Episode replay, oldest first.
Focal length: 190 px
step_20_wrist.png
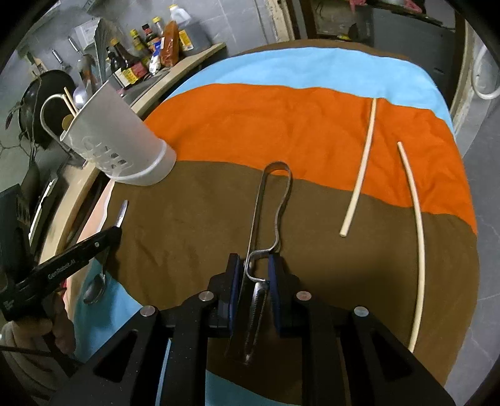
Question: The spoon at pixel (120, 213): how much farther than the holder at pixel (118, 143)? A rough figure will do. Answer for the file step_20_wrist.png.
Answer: Approximately 49 millimetres.

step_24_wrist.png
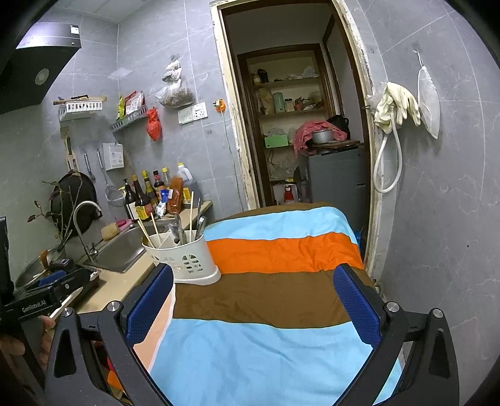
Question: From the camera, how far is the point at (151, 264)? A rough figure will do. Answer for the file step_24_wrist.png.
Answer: I'd say 559 millimetres.

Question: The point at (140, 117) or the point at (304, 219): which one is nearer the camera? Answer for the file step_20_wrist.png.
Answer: The nearer one is the point at (304, 219).

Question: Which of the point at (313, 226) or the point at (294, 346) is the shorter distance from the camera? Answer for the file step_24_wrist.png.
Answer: The closer one is the point at (294, 346).

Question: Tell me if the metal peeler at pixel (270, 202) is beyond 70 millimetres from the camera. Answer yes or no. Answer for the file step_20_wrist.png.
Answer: Yes.

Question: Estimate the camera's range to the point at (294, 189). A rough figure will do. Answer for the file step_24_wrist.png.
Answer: About 1974 millimetres from the camera.

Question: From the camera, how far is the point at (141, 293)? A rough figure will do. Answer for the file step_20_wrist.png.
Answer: Approximately 138 millimetres.

